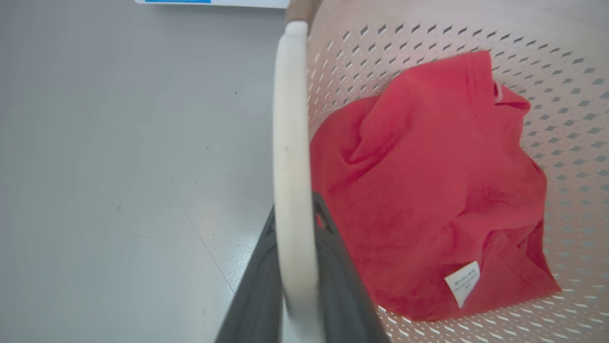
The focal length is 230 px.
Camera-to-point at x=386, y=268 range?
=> 16.8 cm.
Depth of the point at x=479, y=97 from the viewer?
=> 17.5 cm.
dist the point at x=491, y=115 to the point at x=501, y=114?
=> 1.2 cm.
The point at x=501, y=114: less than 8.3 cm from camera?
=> No.
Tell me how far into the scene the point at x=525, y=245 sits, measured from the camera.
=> 18.6 cm.
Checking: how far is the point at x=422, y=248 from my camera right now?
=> 16.3 cm.
